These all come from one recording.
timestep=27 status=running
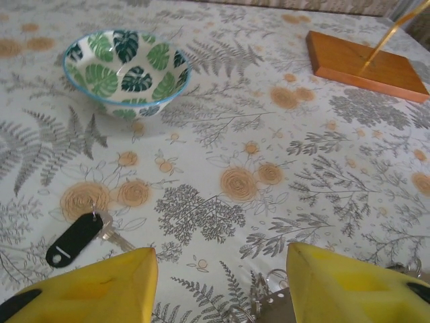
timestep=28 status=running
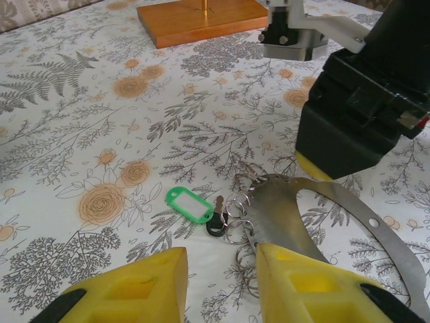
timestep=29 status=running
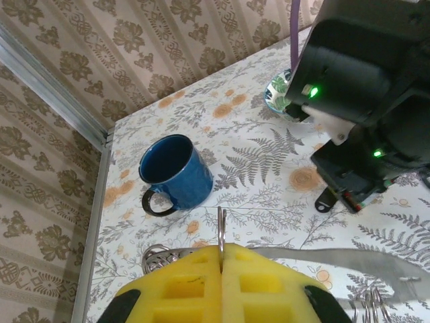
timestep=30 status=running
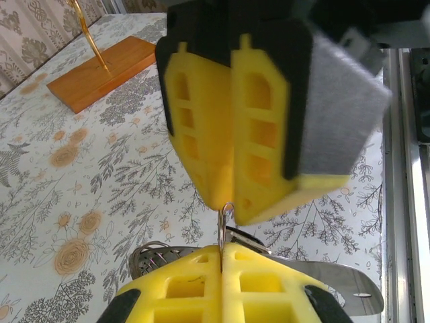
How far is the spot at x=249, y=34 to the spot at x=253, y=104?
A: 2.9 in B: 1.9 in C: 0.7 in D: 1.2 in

C

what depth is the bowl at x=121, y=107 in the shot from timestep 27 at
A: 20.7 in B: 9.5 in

B

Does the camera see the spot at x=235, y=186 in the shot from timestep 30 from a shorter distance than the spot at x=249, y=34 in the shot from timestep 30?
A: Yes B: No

B

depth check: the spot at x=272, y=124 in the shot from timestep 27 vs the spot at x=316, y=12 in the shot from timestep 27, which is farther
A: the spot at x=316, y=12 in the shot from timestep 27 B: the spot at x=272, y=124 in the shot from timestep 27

A

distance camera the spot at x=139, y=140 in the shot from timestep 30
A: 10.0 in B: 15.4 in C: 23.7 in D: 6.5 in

B

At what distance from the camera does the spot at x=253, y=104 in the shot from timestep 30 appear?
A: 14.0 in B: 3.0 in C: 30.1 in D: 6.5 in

B

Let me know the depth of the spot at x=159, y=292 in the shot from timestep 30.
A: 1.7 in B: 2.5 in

B

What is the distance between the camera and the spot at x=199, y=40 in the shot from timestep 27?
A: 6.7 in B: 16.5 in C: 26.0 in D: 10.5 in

B

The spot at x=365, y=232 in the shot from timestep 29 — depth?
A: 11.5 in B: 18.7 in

A

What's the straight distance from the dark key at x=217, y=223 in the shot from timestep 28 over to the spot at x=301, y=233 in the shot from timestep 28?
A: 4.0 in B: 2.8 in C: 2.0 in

B

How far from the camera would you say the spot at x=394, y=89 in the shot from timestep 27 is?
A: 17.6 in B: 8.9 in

A

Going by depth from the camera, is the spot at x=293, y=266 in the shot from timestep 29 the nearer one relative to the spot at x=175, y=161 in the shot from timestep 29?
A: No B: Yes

B

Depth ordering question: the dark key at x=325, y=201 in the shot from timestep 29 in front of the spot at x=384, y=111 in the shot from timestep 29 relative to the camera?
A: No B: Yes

A

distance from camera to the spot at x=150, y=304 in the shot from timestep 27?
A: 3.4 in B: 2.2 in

A

